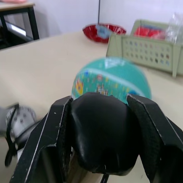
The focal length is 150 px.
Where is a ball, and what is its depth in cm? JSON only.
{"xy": [112, 78], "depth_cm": 27.5}
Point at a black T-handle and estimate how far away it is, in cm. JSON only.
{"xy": [102, 133], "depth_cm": 6.6}
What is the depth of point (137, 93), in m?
0.272
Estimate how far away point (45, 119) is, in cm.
6.6
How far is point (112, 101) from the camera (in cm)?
8.2
